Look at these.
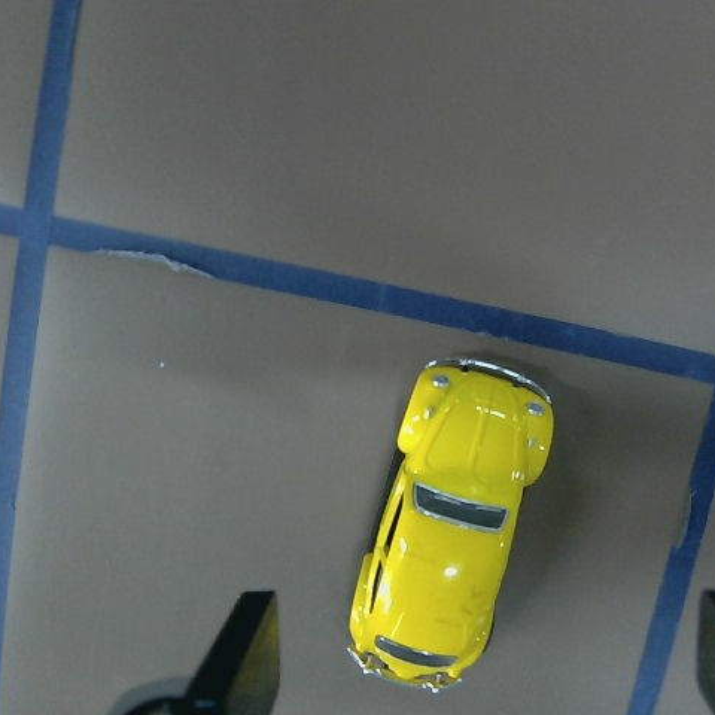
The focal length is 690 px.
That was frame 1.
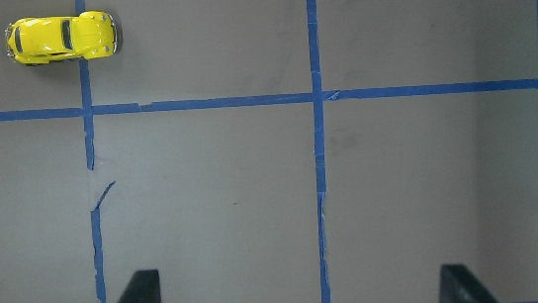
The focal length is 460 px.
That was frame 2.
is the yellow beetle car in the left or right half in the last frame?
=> Left
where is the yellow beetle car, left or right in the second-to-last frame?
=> Right
